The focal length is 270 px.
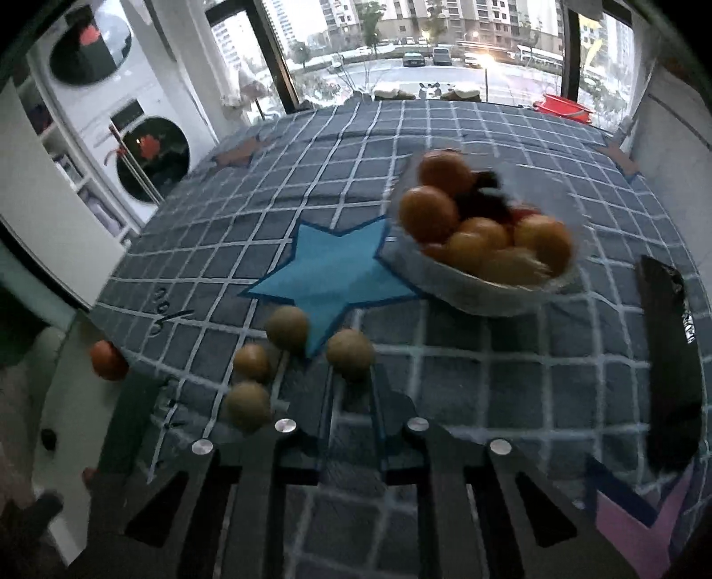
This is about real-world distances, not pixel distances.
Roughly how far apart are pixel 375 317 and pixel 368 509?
11.0 centimetres

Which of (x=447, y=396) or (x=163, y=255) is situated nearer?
(x=447, y=396)

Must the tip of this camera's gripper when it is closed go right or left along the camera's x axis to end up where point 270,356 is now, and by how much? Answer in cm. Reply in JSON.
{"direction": "left", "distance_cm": 5.1}

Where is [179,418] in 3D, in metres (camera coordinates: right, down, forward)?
(-0.120, 0.081, 0.155)

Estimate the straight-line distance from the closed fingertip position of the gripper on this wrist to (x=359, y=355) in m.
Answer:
0.014

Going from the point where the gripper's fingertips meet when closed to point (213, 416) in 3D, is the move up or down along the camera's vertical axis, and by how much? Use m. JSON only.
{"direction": "down", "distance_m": 0.036}

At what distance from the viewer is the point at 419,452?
0.071m

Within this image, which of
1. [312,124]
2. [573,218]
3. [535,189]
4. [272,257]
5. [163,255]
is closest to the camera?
[573,218]

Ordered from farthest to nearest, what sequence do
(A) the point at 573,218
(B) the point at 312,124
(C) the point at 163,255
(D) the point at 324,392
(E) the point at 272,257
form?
1. (B) the point at 312,124
2. (C) the point at 163,255
3. (E) the point at 272,257
4. (A) the point at 573,218
5. (D) the point at 324,392

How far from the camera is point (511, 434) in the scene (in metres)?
0.111

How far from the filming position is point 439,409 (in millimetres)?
129

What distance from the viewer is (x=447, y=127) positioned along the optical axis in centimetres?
28.6

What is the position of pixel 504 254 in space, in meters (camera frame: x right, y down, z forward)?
(0.074, -0.024, 0.114)

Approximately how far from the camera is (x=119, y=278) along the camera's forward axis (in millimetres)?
284

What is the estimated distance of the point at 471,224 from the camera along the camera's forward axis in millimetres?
137

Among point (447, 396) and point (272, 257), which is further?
point (272, 257)

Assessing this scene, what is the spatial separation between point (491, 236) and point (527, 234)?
2.0 centimetres

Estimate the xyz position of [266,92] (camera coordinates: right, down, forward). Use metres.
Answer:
(-0.462, -1.194, 1.154)

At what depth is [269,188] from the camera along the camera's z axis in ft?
0.925

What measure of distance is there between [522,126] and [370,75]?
1806 mm

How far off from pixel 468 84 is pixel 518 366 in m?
1.767

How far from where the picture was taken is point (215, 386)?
16.4cm

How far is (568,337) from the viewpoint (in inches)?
4.94

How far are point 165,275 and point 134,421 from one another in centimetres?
16.3

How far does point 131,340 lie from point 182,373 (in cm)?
10.2

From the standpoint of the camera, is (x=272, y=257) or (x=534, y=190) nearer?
(x=534, y=190)

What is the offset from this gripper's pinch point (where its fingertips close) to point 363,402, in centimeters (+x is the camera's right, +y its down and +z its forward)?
(0.7, 1.6, 1.1)
